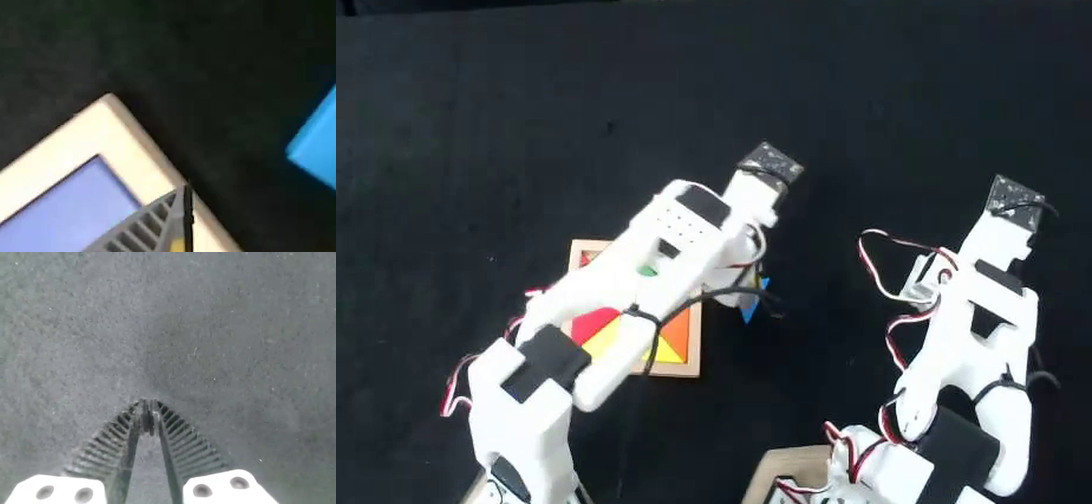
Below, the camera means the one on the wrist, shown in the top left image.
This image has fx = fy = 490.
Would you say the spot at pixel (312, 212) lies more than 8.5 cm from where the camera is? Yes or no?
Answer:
yes
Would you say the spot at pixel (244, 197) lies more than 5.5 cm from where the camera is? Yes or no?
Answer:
yes
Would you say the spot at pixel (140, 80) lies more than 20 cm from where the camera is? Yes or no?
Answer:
no
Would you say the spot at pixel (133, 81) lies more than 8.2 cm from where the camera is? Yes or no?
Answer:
yes
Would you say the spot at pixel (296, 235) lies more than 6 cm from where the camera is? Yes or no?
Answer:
yes
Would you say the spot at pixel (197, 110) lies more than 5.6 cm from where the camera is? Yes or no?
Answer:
yes
